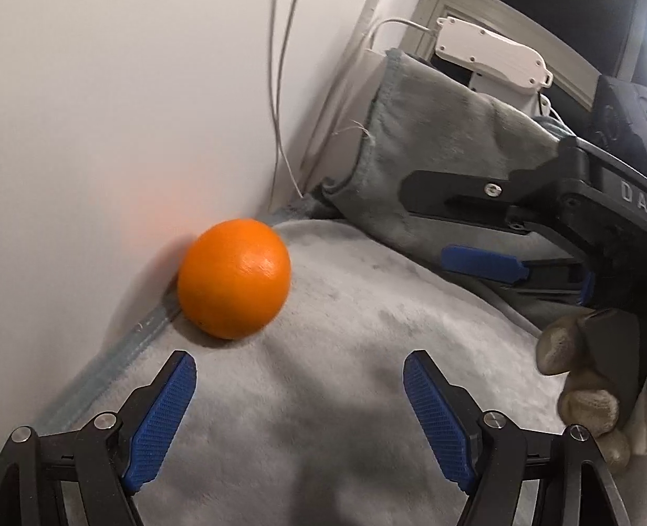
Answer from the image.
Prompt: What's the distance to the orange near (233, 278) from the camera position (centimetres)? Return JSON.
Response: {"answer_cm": 15.8}

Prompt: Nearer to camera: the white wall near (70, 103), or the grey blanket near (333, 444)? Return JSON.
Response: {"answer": "white wall"}

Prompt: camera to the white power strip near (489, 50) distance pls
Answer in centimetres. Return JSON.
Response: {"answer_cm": 25.7}

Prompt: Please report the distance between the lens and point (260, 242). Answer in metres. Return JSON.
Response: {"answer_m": 0.173}

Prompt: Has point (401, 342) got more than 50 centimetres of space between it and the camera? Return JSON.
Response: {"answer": false}

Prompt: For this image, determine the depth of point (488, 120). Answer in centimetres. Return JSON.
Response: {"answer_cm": 27.3}

